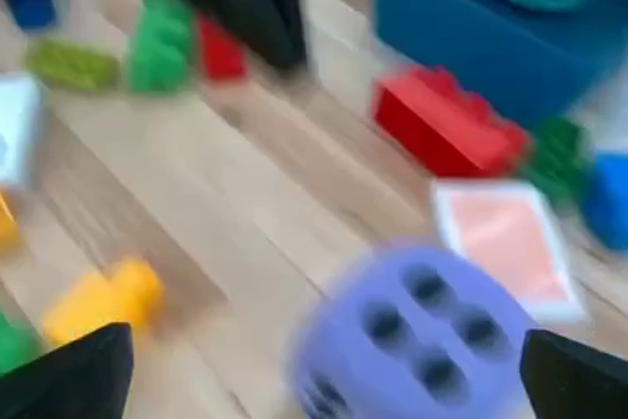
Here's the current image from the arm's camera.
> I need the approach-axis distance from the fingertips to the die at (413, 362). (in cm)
7.5 cm
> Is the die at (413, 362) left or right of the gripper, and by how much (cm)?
3.8 cm to the right
